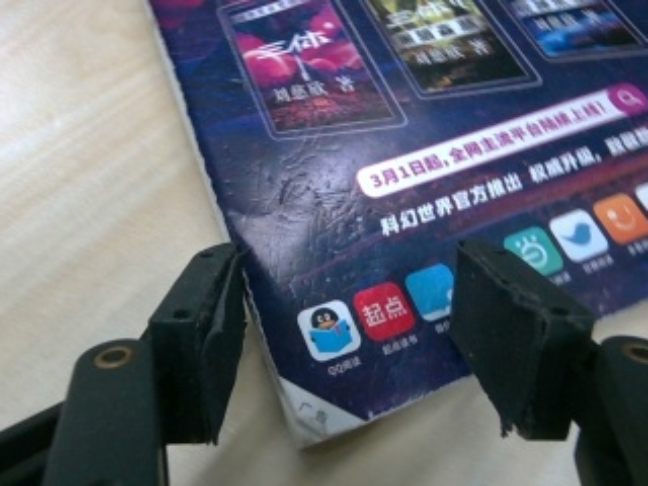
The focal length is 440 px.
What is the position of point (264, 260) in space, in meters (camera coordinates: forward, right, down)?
(0.102, -0.014, 0.004)

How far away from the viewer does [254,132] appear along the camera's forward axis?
125 mm

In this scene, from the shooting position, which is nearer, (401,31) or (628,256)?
(628,256)

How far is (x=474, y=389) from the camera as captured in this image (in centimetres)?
10.5

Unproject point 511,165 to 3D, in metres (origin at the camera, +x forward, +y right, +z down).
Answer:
(0.121, 0.051, -0.021)

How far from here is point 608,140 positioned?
12.9cm

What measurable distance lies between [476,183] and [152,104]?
0.105 metres

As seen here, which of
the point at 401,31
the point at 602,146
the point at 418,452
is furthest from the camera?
the point at 401,31

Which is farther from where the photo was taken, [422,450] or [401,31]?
[401,31]

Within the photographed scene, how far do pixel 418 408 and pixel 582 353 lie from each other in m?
0.048

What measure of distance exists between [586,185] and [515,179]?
0.020 m

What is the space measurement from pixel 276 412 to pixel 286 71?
0.333ft

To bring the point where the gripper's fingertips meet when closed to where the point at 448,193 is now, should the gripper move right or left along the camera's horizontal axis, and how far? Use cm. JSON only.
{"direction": "right", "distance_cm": 2.5}

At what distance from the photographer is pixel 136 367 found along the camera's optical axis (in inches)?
2.44

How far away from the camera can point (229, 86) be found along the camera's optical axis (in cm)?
13.5

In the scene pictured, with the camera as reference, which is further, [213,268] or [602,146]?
[602,146]

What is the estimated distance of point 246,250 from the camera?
10.3 cm

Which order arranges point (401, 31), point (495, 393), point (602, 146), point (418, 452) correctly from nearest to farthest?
1. point (495, 393)
2. point (418, 452)
3. point (602, 146)
4. point (401, 31)

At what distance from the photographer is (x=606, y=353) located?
6.2 cm

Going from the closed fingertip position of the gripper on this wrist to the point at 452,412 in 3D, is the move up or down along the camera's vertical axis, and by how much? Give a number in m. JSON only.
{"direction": "down", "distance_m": 0.035}

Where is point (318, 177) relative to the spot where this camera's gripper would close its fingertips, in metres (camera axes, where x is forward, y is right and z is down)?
(0.002, -0.008, -0.025)

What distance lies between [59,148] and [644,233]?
16.8cm

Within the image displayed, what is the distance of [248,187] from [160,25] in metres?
0.077

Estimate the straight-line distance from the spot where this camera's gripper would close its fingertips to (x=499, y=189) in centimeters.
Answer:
4.5

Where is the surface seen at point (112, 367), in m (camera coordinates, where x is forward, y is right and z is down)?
(0.062, -0.030, 0.018)

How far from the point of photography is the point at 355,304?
98mm

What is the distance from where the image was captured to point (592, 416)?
6.3 centimetres
